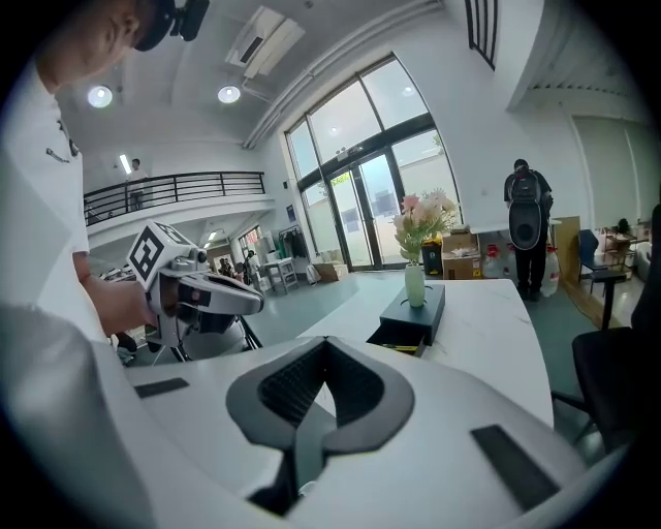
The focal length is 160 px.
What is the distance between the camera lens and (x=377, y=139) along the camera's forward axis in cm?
255.3

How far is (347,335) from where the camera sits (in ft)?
1.61

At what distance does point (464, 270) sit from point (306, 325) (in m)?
2.16

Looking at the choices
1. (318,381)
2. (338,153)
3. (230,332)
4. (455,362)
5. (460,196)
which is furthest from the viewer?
(338,153)

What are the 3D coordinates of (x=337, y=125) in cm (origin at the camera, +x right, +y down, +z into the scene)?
(19.2, -315.3, 296.4)

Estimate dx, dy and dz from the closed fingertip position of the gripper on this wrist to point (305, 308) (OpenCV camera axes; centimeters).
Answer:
(-39.8, 75.3, 248.2)

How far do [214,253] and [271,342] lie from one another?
15.283 ft

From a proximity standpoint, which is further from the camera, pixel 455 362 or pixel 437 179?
pixel 437 179

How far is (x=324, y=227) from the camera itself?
13.296ft

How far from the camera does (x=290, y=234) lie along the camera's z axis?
168.22 inches

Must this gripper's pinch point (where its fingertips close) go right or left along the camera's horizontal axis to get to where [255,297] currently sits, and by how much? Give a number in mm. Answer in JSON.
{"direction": "left", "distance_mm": 86}

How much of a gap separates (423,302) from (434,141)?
10.468 feet

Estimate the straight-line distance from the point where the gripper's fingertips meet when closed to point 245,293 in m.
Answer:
0.12

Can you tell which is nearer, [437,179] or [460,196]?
[460,196]

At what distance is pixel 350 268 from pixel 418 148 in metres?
2.98

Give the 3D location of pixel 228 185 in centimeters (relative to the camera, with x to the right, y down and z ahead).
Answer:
(-282.4, -213.7, 372.5)

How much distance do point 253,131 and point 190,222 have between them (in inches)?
127.08

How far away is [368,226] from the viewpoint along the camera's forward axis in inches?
131.68

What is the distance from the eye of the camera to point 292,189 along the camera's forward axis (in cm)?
400.5

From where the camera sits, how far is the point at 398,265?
313.3 centimetres

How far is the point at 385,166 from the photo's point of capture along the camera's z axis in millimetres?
2734

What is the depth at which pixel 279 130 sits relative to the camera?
3726mm

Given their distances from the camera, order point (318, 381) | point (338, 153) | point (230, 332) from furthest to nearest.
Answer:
point (338, 153), point (230, 332), point (318, 381)

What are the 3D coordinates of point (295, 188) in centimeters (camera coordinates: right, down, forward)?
(-92.0, -202.4, 408.4)

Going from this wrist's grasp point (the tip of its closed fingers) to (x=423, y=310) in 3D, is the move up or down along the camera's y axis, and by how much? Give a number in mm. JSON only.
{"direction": "down", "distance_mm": 87}

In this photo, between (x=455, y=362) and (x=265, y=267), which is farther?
(x=265, y=267)

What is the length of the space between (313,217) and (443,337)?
4161 mm
